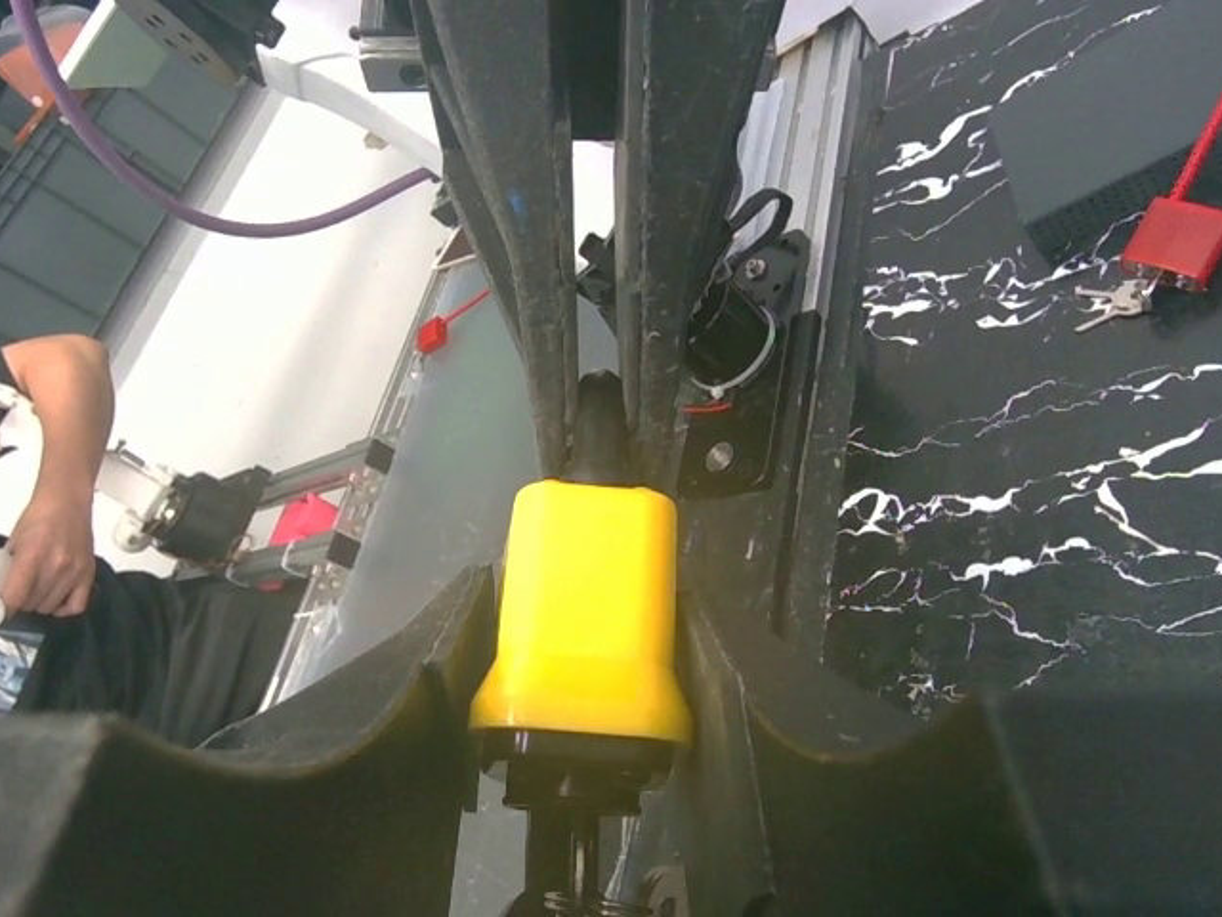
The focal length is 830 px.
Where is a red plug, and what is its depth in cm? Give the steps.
Position in the image: (1182, 234)
Endpoints: (1159, 281), (1197, 205)
Span in pixels = √((1197 − 1159)² + (281 − 205)²) = 85 px
Real span ≈ 3.4 cm
Distance from the camera = focal length × real span ÷ span in pixels = 830 × 3.4 ÷ 85 = 33.2 cm
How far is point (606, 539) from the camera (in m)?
0.113
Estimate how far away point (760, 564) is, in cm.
46.3
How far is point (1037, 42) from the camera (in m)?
0.497
